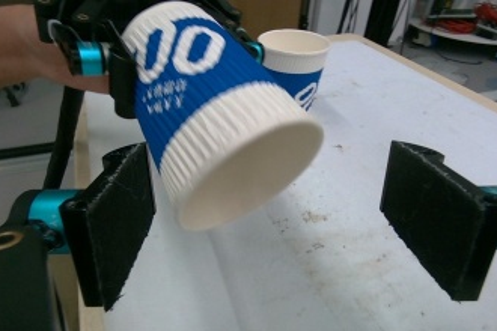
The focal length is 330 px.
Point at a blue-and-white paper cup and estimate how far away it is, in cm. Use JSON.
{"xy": [234, 139], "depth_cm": 11.8}
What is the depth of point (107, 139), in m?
0.371
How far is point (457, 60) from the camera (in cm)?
255.0
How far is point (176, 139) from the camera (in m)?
0.128
